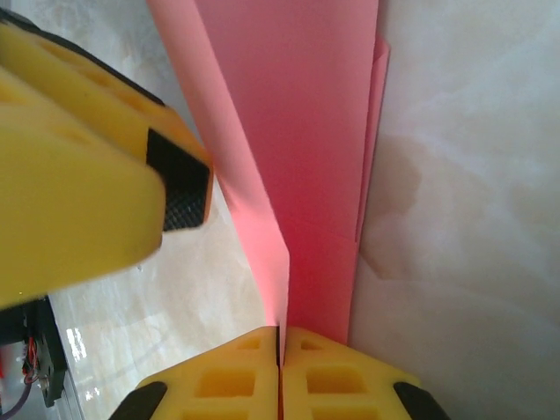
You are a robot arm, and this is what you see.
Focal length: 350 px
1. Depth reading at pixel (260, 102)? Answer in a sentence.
Looking through the camera, pixel (260, 102) is about 3 inches away.
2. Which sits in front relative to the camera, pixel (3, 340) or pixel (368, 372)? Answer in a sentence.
Depth-wise, of pixel (3, 340) and pixel (368, 372), the nearer is pixel (368, 372).
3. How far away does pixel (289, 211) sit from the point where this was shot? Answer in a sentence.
Relative to the camera, pixel (289, 211) sits at a depth of 3 inches.
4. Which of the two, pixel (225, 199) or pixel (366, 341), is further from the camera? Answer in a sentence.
Of pixel (225, 199) and pixel (366, 341), the one with the larger depth is pixel (225, 199).
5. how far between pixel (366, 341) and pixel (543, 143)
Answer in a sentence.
Taking depth into account, pixel (366, 341) and pixel (543, 143) are 2 inches apart.
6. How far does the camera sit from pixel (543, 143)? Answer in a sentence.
From where the picture was taken, pixel (543, 143) is about 2 inches away.
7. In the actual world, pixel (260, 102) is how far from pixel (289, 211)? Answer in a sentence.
The vector from pixel (260, 102) to pixel (289, 211) has a length of 1 inch.
